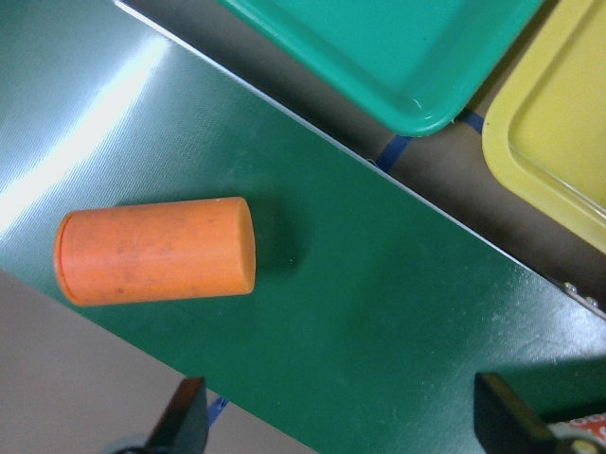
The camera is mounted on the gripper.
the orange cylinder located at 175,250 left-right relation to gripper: left
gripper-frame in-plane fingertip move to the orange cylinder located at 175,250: 7 cm to the left and 5 cm up
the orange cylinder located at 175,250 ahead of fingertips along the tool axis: 3 cm
